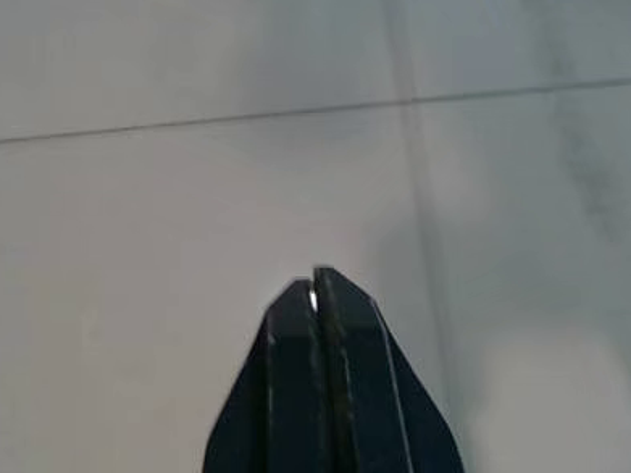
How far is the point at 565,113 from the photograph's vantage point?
0.82 meters

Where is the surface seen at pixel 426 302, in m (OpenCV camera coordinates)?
(0.119, 0.071, 0.719)

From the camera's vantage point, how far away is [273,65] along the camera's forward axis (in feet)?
2.69

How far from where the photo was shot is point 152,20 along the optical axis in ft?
2.75

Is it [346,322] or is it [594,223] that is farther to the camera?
[594,223]

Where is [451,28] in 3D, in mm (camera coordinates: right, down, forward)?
(171, -265, 833)

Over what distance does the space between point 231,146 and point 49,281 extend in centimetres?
27.4

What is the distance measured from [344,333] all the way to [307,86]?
0.75m

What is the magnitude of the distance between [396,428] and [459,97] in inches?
30.60

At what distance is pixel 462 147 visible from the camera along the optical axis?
2.596ft

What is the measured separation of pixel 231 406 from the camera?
8.4 cm

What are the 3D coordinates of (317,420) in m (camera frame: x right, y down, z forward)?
(0.000, 0.022, 0.078)

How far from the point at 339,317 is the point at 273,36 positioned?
78.9 centimetres

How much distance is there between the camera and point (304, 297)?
9.8 centimetres

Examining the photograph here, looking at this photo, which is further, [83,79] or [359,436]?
[83,79]

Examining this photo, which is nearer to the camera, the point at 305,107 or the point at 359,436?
the point at 359,436

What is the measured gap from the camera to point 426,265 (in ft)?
2.42

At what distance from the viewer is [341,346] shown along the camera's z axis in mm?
85

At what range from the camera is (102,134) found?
79.9cm

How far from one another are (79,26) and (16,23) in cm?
9.4
